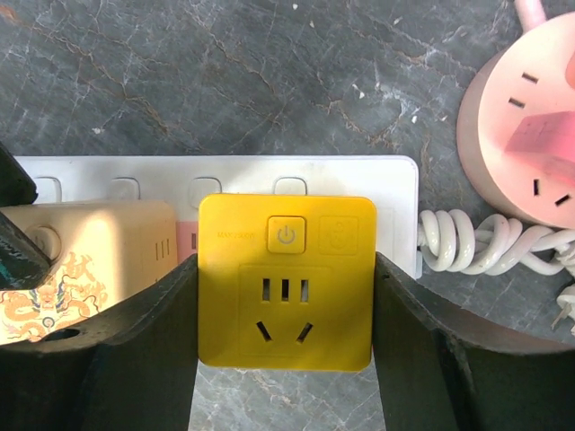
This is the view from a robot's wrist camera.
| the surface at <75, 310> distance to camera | 13.7cm. |
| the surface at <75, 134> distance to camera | 22.6cm. |
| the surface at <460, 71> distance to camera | 20.7cm. |
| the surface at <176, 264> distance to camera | 18.5cm. |
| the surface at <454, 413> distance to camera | 6.8cm. |
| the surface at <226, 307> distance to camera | 12.9cm. |
